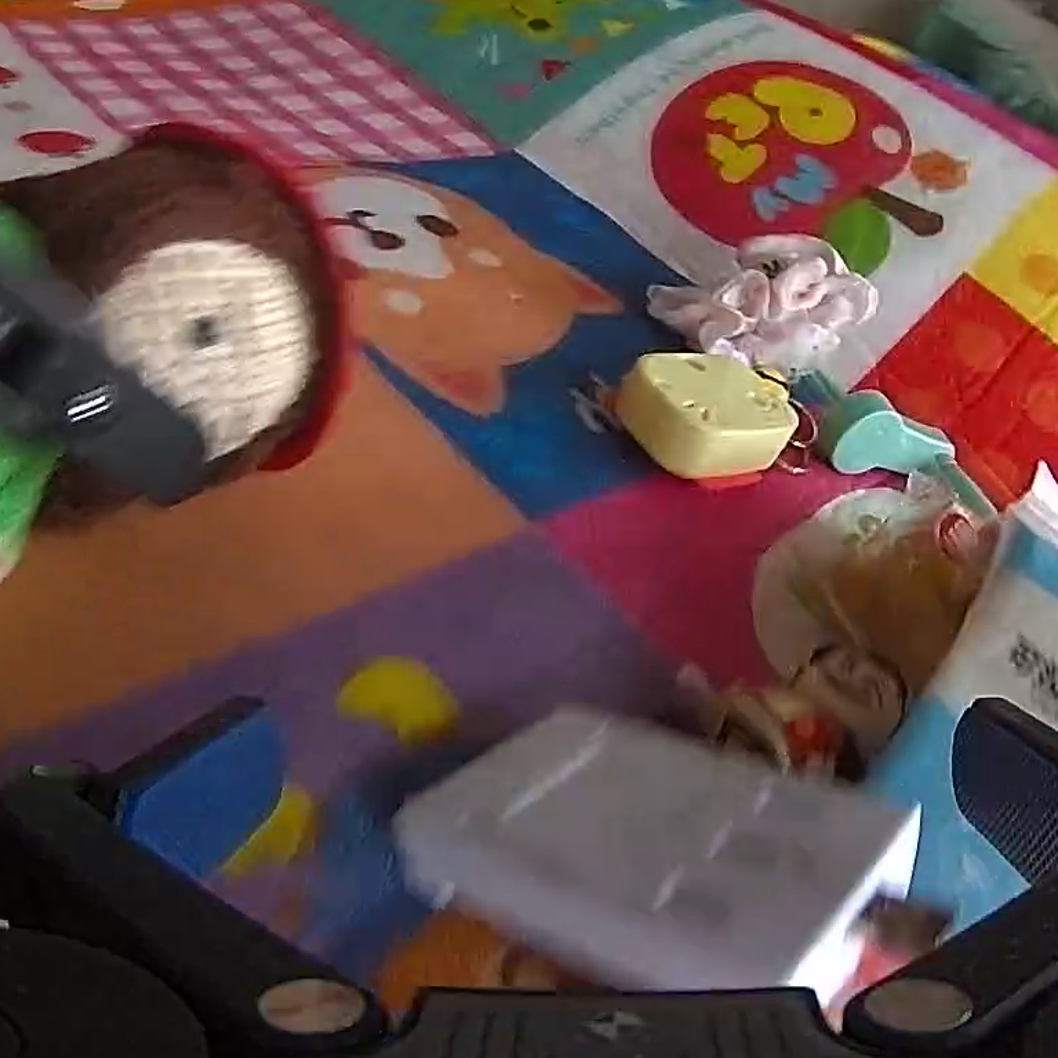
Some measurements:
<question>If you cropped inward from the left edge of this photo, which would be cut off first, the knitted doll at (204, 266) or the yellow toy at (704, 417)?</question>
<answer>the knitted doll</answer>
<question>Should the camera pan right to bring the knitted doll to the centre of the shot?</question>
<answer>no</answer>
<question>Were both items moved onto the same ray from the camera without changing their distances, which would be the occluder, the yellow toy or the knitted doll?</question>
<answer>the knitted doll</answer>
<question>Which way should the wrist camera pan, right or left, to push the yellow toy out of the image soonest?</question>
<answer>left</answer>
